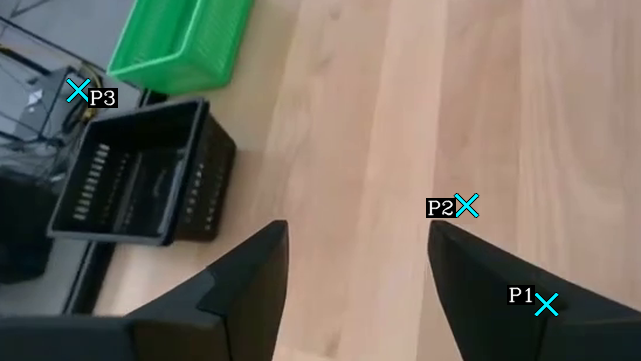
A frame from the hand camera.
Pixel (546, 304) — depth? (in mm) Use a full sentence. Pixel (546, 304) is at a depth of 61 millimetres.
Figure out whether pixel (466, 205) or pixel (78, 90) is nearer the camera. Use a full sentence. Of pixel (78, 90) and pixel (466, 205), the shallower in depth is pixel (466, 205).
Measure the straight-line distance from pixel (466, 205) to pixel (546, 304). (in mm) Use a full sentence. The distance of pixel (466, 205) from pixel (546, 304) is about 160 millimetres.
